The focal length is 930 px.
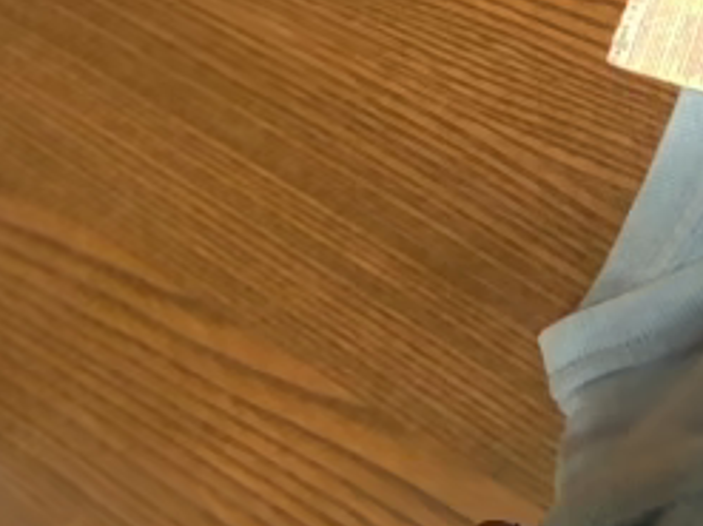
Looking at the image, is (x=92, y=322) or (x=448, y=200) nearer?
(x=448, y=200)

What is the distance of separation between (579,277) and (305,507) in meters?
0.115

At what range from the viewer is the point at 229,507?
1.035 feet

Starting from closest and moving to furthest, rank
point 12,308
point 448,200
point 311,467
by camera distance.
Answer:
point 448,200 < point 311,467 < point 12,308

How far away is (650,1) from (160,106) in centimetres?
17.3

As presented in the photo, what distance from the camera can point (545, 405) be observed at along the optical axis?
0.261 m

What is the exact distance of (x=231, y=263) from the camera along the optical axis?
319 millimetres

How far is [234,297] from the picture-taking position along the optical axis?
318 mm

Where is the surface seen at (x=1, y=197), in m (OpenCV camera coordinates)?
(-0.126, -0.024, 0.374)

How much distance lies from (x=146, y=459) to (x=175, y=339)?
0.042m

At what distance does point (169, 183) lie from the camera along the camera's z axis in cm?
33.4

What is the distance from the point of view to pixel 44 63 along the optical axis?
0.366 m

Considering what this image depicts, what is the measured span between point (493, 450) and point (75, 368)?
0.526 ft

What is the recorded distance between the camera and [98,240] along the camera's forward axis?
34.9cm

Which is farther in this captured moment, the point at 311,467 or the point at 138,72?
the point at 138,72

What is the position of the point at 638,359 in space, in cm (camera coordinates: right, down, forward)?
(7.7, 2.6, 24.1)

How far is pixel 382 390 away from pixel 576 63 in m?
0.115

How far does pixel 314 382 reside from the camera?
0.301 meters

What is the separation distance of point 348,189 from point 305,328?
46mm

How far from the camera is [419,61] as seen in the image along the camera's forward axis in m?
0.286

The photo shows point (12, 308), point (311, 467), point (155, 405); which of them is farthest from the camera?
point (12, 308)

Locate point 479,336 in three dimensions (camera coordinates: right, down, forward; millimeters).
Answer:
(38, 22, 272)
